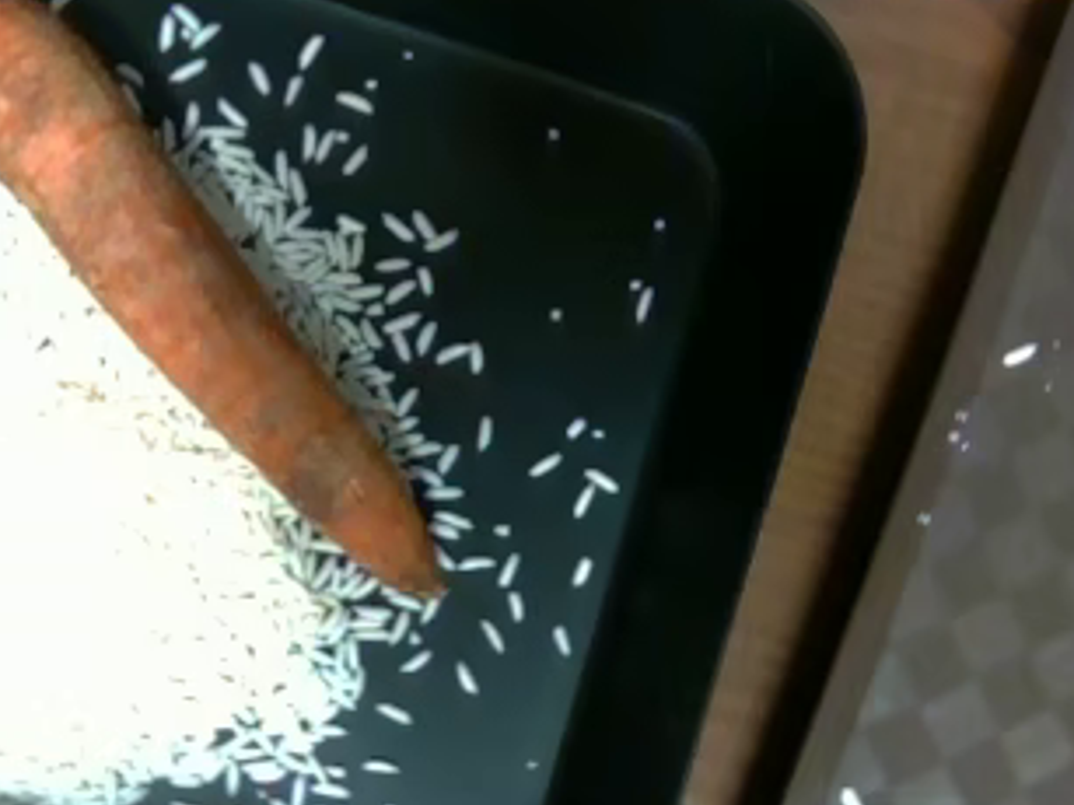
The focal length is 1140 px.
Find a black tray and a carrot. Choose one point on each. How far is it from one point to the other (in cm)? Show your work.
Black tray: at (523, 22), depth ≈ 20.2 cm
Carrot: at (26, 92), depth ≈ 17.4 cm
Difference in the image plane ≈ 8.1 cm
Depth difference = 20.2 - 17.4 = 2.8 cm
Total distance = sqrt(difference in the image plane^2 + depth difference^2) = sqrt(8.1^2 + 2.8^2) = 8.6 cm
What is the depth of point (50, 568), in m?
0.203
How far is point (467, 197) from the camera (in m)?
0.212
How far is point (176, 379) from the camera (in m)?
0.193
